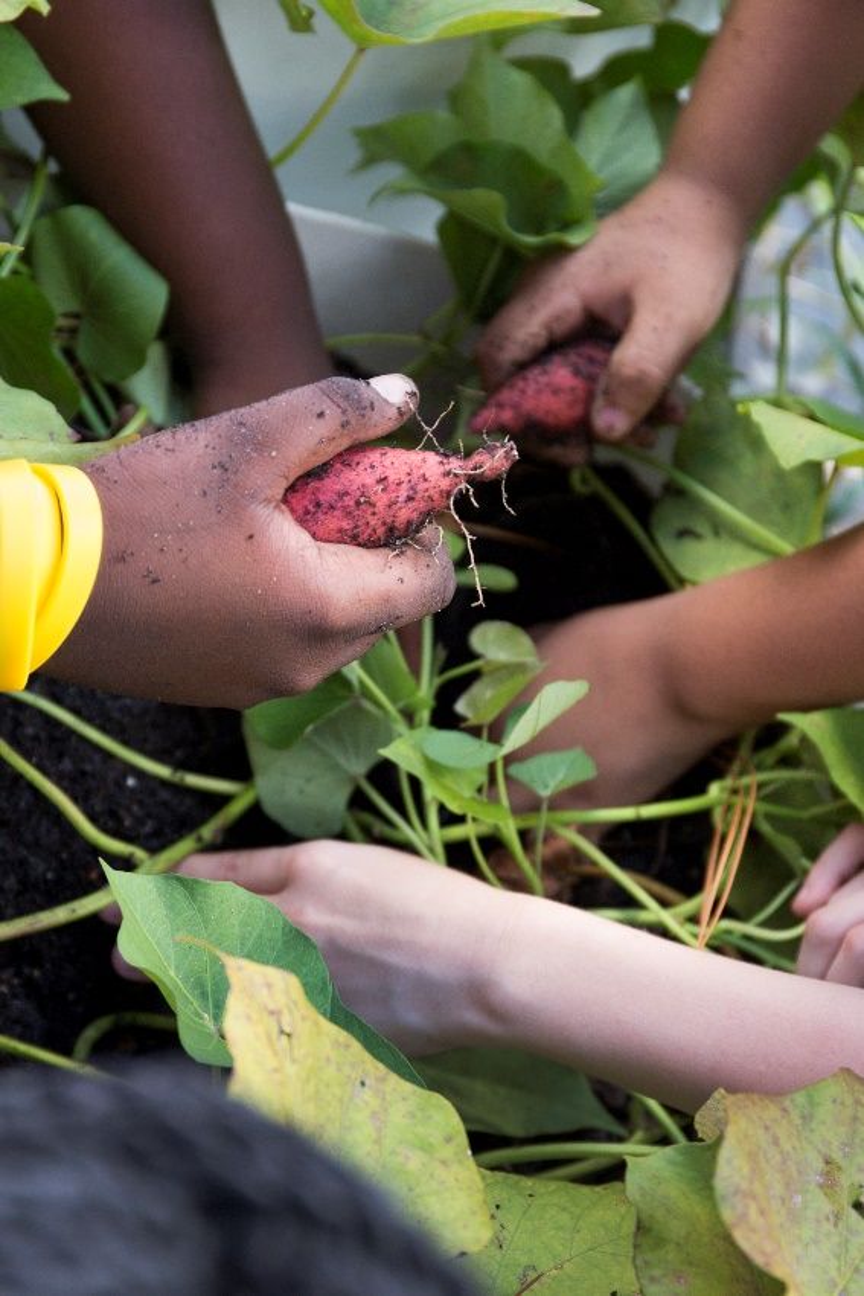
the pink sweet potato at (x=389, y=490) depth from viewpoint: 62.8 centimeters
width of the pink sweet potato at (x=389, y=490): 3.0 centimeters
